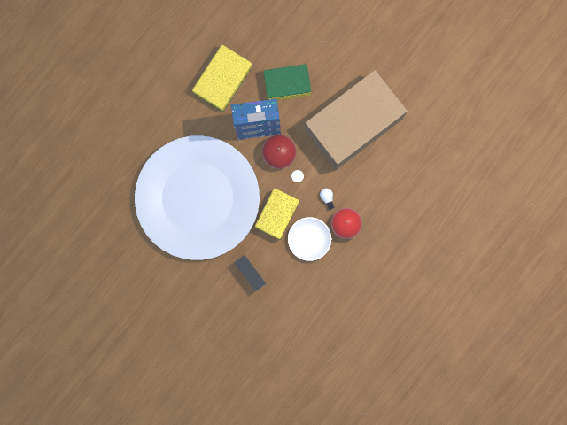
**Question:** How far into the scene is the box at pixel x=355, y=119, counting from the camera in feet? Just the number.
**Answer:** 6.6

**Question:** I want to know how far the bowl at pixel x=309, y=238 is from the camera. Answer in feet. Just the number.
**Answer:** 6.9

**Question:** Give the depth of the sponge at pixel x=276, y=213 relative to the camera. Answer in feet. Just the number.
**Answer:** 6.8

